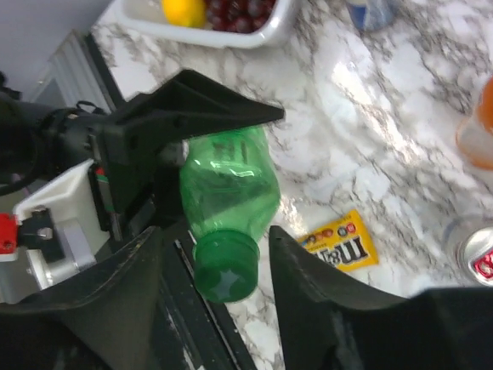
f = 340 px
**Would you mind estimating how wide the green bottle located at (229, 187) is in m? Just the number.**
0.049

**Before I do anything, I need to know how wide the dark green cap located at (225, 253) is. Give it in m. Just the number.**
0.029

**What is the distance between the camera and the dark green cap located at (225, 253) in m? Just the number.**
0.152

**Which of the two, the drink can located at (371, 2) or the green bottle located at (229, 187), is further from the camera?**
drink can

